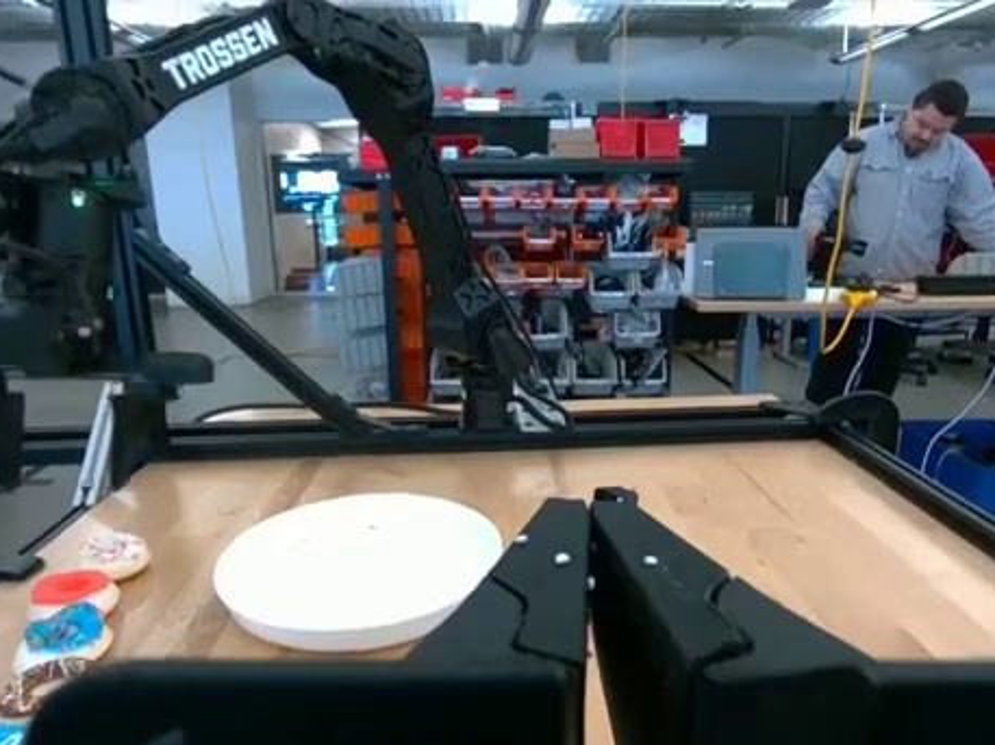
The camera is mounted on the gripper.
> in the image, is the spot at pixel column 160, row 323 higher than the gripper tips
Yes.
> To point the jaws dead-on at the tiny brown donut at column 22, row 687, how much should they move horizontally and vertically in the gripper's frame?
26.8 centimeters to the left, 21.3 centimeters down.
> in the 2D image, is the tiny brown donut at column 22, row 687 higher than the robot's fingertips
No.
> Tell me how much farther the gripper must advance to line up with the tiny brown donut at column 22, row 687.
18.8 centimeters.
